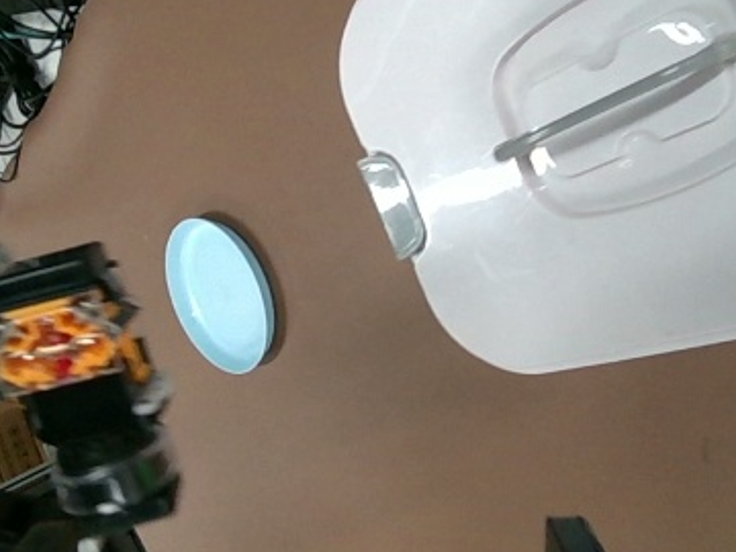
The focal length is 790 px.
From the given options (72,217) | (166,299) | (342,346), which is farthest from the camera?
(72,217)

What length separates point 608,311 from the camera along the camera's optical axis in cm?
39.8

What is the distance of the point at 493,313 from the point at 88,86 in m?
0.739

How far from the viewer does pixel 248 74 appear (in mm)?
768

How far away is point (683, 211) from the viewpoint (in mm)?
354

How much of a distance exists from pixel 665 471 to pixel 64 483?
0.463 m

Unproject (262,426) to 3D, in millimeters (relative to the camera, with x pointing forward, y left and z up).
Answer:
(954, 126, -179)

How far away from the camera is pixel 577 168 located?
0.383 metres

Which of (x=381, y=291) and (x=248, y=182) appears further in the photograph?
(x=248, y=182)

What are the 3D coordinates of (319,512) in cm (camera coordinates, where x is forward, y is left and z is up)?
(92.6, 5.6, -27.3)

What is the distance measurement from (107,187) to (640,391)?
74.1 cm

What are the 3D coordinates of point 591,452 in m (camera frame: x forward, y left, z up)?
(0.626, -0.176, -0.139)

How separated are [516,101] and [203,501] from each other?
89.6 centimetres

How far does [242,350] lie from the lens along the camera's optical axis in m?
0.919

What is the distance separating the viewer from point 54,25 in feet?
3.268

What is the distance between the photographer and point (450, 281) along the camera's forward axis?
18.10 inches

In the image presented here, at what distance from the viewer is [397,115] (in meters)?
0.449

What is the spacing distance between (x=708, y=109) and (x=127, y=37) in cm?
73.0

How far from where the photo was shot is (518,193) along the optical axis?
1.349ft

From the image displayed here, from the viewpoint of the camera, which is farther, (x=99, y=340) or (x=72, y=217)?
(x=72, y=217)

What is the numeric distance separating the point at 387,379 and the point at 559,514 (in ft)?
0.655

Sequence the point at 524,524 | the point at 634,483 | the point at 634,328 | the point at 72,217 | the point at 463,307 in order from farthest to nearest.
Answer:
the point at 72,217 → the point at 524,524 → the point at 634,483 → the point at 463,307 → the point at 634,328
